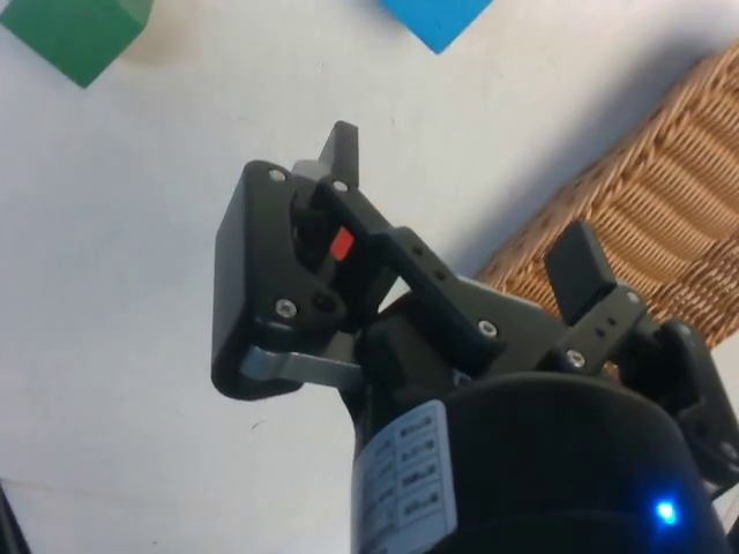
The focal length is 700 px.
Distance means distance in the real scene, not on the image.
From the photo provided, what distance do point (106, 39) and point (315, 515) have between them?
53.7cm

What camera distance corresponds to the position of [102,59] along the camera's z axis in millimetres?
355

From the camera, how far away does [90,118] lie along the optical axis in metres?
0.427

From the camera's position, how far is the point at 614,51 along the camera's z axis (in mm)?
440

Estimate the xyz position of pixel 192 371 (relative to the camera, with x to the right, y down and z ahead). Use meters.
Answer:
(-0.148, 0.067, 0.579)

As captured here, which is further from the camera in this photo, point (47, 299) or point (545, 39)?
point (47, 299)

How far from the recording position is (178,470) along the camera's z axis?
663mm

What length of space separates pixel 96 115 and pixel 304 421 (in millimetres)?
326

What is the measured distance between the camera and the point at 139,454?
0.640 m

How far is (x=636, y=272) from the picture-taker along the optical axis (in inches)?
21.50

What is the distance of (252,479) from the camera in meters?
0.686

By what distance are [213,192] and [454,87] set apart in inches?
6.77

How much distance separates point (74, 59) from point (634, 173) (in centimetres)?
31.8

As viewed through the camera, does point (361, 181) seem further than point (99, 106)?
Yes

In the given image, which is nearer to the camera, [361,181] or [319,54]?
[319,54]

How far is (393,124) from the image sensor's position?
45.4 centimetres

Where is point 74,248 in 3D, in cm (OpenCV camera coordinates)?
(-20.5, -2.8, 48.7)
